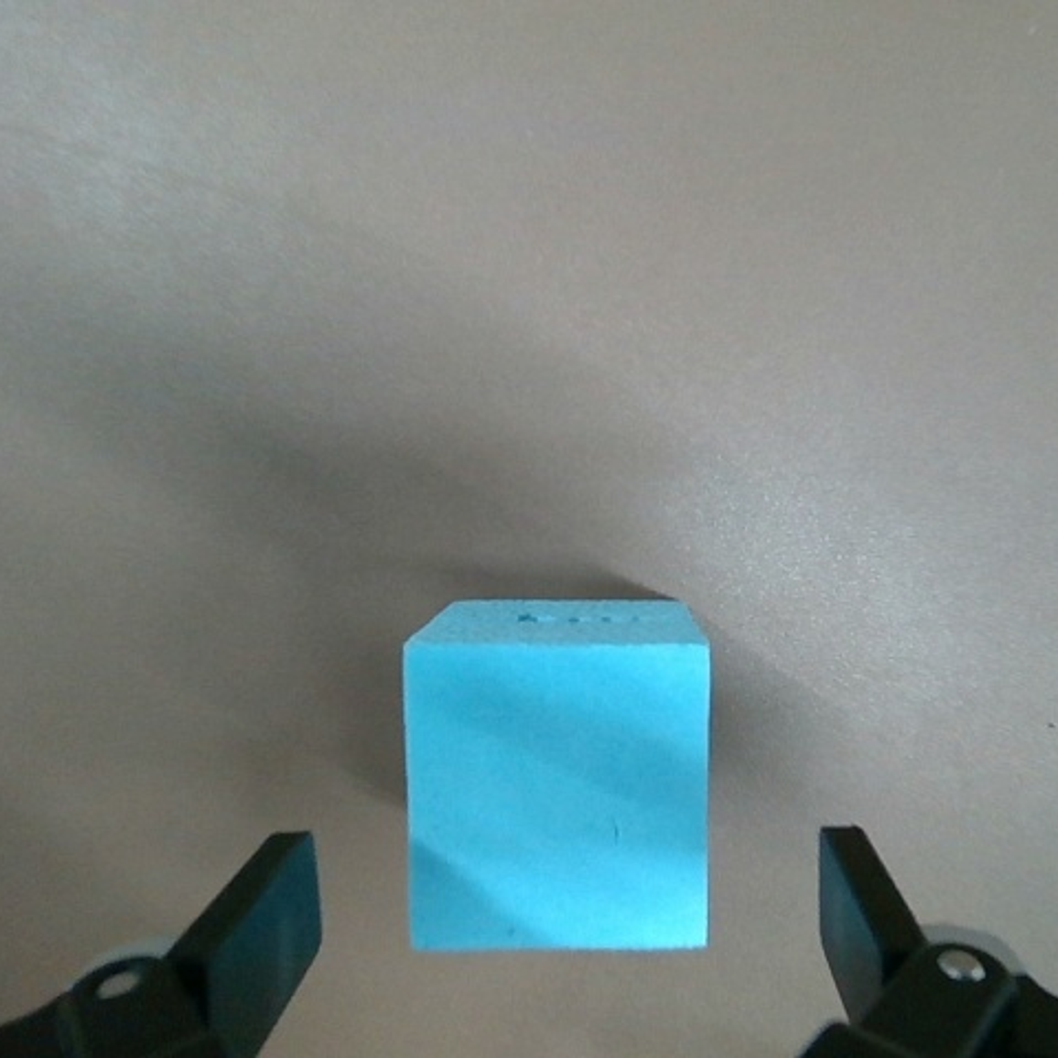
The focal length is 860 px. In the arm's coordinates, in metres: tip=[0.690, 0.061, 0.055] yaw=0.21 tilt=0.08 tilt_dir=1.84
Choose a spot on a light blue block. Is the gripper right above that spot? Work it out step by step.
Light blue block: at (556, 715)
Where the gripper would land: (570, 842)
Offset right in the image ≈ -0.003 m
Offset up in the image ≈ 0.025 m
Image right, in the arm's axes = (cos(yaw), sin(yaw)) = (cos(0.21), sin(0.21)) = (0.978, 0.208)
Image up, in the arm's axes = (-sin(yaw), cos(yaw)) = (-0.208, 0.978)
Move = offset right × image right + offset up × image up = -0.003 × (0.978, 0.208) + 0.025 × (-0.208, 0.978) = (-0.008, 0.024) m
Target = tip + move = (0.690, 0.061) + (-0.008, 0.024) = (0.682, 0.085) m
Length of the move = √((-0.008)² + 0.024²) = 0.025 m
Lined up (within 0.02 m)? 0.025 ≥ 0.02, so no
